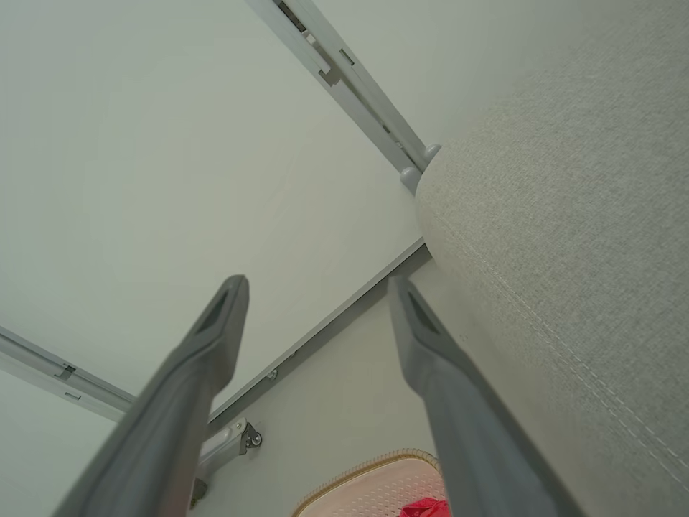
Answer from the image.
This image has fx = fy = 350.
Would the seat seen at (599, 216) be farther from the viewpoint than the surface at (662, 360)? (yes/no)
Yes
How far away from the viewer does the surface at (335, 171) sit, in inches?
Roughly 29.5 inches.
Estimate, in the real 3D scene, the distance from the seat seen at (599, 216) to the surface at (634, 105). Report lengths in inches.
Estimated: 3.8 inches.
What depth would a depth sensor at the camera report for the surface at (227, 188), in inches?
Somewhere near 28.5 inches.
